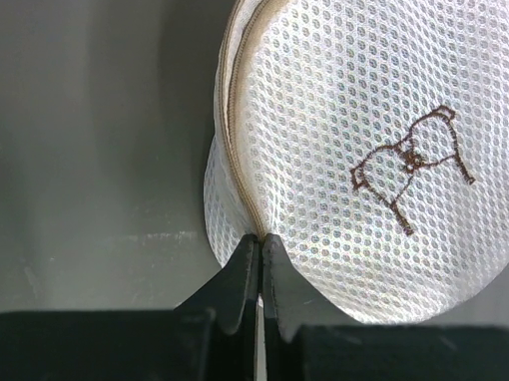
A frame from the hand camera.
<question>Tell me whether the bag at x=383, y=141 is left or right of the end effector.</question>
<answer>Right</answer>
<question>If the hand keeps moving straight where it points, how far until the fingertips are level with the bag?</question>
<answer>4.4 centimetres</answer>
